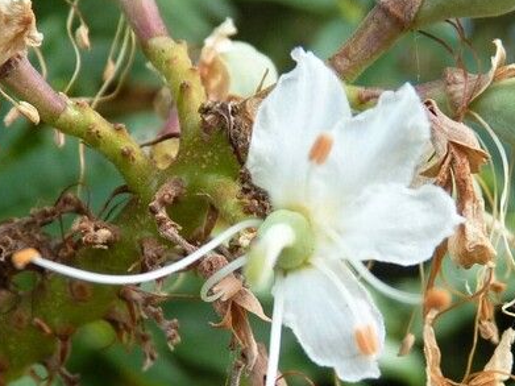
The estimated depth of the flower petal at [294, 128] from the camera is 4.1 inches.
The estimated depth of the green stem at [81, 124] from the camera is 4.3 inches.
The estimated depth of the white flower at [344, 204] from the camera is 4.1 inches.
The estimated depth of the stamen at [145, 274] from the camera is 4.1 inches.
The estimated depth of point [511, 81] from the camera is 4.4 inches.
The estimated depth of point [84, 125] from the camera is 4.3 inches.
